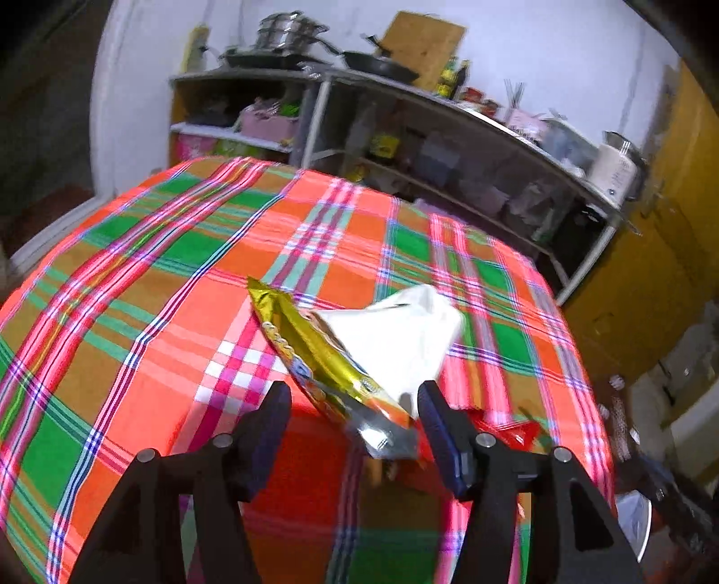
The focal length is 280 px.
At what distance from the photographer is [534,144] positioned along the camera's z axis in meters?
0.650

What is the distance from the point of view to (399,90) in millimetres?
585

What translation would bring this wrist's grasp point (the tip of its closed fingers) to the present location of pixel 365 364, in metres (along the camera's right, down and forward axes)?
(0.005, -0.009, 0.012)

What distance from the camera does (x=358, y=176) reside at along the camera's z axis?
1.114 meters

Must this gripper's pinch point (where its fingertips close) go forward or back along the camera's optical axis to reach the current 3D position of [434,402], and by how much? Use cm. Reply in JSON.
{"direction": "back", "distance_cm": 3.5}

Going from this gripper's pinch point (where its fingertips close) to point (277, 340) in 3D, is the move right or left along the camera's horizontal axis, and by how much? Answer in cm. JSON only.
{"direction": "left", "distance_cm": 4.1}

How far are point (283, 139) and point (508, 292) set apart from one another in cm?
83.8

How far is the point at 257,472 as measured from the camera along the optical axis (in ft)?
0.220

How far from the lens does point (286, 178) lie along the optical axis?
326mm

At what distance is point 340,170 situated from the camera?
112.9cm

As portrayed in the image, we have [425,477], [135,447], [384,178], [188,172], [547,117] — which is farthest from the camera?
[384,178]

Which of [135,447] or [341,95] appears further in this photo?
[341,95]

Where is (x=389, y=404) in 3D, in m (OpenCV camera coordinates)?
(0.015, 0.040, 0.118)

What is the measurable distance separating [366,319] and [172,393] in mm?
116

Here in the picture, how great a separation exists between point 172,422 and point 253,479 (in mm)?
76

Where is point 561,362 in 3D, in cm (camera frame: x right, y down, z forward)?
(21.8, 5.2, 23.2)

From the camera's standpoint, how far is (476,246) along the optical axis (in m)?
0.348

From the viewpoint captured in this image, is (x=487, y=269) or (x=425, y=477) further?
(x=487, y=269)

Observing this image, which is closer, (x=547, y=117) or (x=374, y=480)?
(x=374, y=480)

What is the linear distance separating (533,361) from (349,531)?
0.701 ft

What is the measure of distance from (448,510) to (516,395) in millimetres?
111

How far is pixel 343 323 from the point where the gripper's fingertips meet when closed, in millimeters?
39

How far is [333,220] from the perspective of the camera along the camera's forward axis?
27.8 cm

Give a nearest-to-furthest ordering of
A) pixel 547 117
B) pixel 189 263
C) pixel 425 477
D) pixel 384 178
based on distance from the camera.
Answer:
pixel 425 477 < pixel 189 263 < pixel 547 117 < pixel 384 178

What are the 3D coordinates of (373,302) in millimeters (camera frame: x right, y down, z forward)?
(13, -9, 211)

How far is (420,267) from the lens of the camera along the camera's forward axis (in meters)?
0.268

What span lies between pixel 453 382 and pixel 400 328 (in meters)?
0.061
